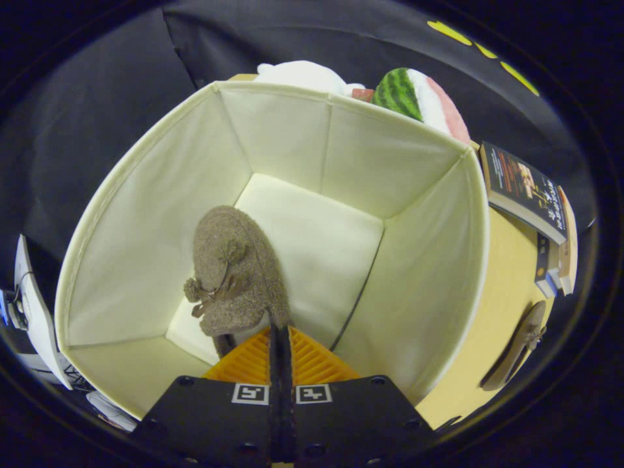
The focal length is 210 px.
range to the cream fabric storage box at (281, 130): 5.8 inches
range to the spot at (295, 127): 5.5 inches
range to the spot at (166, 342): 6.2 inches
range to the spot at (398, 216): 8.0 inches
range to the spot at (276, 168): 8.3 inches
